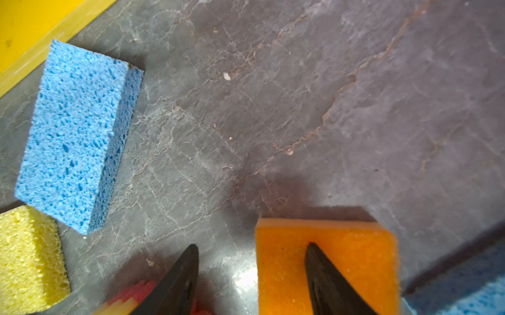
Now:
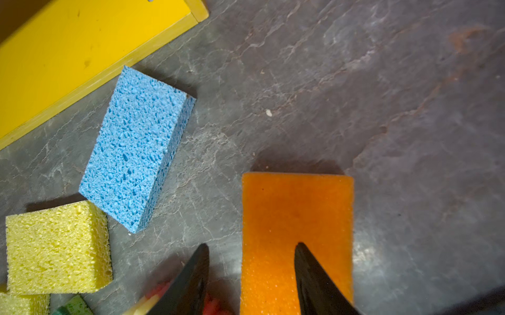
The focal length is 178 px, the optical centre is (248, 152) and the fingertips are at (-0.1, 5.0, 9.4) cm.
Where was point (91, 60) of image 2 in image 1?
[13, 39]
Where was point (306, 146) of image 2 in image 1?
[271, 109]
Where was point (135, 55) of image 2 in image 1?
[65, 27]
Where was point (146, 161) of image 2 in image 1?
[90, 149]
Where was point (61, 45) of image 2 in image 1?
out of view
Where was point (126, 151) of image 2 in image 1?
[66, 140]
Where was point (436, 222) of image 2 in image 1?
[415, 172]
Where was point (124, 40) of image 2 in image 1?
[49, 10]
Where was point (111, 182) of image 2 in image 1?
[52, 179]
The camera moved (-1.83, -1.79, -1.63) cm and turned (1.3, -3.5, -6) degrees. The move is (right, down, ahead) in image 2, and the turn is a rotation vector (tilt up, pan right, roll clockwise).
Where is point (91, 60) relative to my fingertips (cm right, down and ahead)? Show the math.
Same point in image 1: (13, 39)
Lens distortion: small
Without the rotation = (13, 39) rotated by (-1.3, 3.5, 6) degrees = (55, 31)
Shift in x = 55 - 91 = -36 px
Pixels from centre = 55 - 248 = -193 px
Depth = (focal length * move right - pixels from centre * move ahead) / shift = (178 * (-1.83) - (-193) * (-1.63)) / (-36) = (-325.74 - 314.59) / (-36) = -640.33 / (-36) = 17.8 cm
Right of the camera ≈ -15.9 cm
Down from the camera ≈ -8.7 cm
From the fingertips = (right, down, depth) - fingertips = (-15.9, -8.7, 17.8) - (-0.1, 5.0, 9.4) = (-15.8, -13.7, 8.4) cm
Between the fingers? no
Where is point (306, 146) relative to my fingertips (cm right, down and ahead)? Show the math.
Same point in image 1: (271, 109)
Lens distortion: small
Without the rotation = (271, 109) rotated by (-1.3, 3.5, 6) degrees = (286, 116)
Shift in y = 116 - 146 = -30 px
Pixels from centre = 116 - 152 = -36 px
Depth = (focal length * move down - pixels from centre * move ahead) / shift = (178 * (-1.79) - (-36) * (-1.63)) / (-30) = (-318.62 - 58.68) / (-30) = -377.3 / (-30) = 12.6 cm
Right of the camera = (x - centre x) * depth / focal length = (306 - 248) * 12.6 / 178 = 4.1 cm
Down from the camera = (y - centre y) * depth / focal length = (146 - 152) * 12.6 / 178 = -0.4 cm
From the fingertips = (right, down, depth) - fingertips = (4.1, -0.4, 12.6) - (-0.1, 5.0, 9.4) = (4.2, -5.4, 3.2) cm
Between the fingers? no
